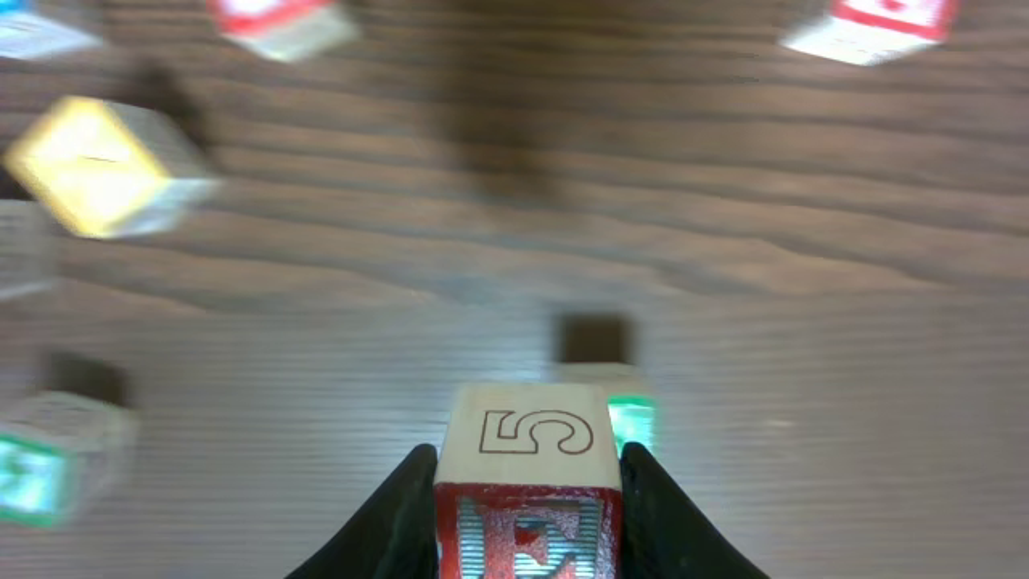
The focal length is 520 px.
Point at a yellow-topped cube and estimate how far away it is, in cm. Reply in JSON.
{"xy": [105, 161], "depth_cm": 14.9}
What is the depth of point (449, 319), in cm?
19.2
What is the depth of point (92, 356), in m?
0.191
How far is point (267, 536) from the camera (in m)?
0.207
